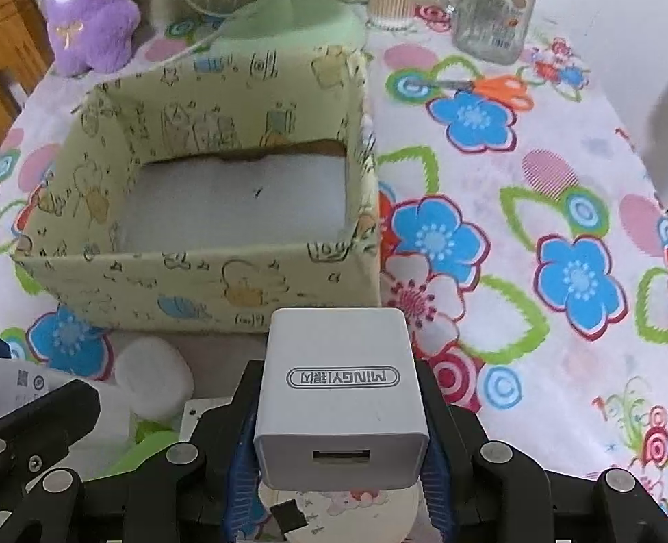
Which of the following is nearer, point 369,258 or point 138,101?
point 369,258

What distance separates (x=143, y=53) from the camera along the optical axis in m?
0.434

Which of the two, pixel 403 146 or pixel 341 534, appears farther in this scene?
pixel 403 146

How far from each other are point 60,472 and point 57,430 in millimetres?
42

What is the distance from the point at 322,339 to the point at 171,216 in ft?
0.768

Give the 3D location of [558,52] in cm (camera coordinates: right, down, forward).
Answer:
(27.1, -26.4, 40.6)

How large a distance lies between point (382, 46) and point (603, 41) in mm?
378

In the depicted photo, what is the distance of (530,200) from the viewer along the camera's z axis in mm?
302

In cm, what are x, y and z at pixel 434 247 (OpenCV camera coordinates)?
(7.0, -1.6, 28.5)

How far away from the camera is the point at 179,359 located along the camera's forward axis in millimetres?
243

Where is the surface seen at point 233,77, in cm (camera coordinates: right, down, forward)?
(-6.7, -12.9, 25.3)

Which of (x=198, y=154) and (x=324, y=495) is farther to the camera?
(x=198, y=154)

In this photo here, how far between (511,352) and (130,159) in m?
0.309

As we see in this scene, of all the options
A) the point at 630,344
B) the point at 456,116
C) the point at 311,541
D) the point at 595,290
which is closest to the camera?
the point at 311,541

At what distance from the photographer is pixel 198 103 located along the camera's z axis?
26.7 cm

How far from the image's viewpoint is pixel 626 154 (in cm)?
32.6

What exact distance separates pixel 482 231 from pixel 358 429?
0.237 metres

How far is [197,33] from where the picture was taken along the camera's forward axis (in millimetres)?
444

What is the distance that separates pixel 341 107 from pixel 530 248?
0.168m

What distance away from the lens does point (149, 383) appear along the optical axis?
23.1 cm

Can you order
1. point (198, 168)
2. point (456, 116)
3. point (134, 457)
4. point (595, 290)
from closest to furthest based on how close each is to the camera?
point (134, 457) < point (595, 290) < point (198, 168) < point (456, 116)

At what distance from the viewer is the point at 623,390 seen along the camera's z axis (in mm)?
227

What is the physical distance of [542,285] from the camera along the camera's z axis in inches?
10.54
